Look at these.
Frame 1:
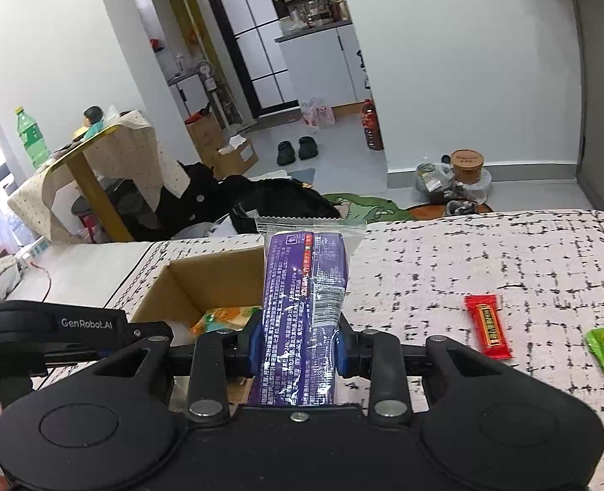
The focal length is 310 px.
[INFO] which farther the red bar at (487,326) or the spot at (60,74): spot at (60,74)
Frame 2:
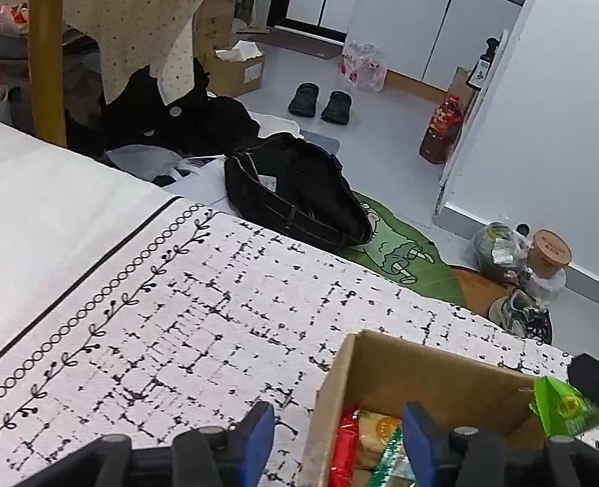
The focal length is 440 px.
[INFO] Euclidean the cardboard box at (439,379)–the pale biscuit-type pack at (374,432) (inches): 2
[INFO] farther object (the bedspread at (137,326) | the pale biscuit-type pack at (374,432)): bedspread
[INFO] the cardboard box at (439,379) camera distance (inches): 10
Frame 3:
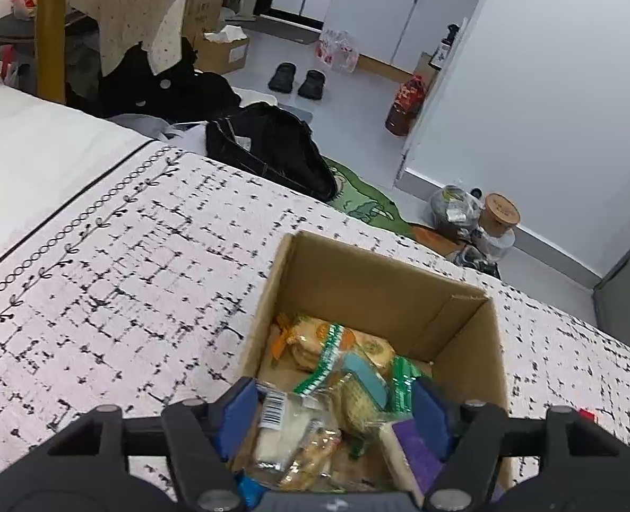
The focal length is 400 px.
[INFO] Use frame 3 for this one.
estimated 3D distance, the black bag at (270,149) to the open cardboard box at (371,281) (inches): 32
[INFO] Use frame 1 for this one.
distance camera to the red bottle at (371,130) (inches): 62
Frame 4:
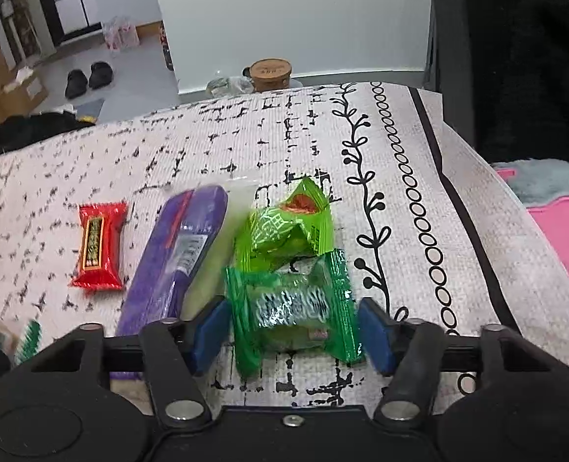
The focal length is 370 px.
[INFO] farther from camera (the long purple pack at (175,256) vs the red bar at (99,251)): red bar
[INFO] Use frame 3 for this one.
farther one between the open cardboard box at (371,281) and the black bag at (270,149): black bag
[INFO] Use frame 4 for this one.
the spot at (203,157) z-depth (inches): 10
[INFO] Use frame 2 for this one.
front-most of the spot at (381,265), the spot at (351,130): spot at (381,265)
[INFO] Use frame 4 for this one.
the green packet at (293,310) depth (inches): 6
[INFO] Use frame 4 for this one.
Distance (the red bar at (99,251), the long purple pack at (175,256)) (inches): 3
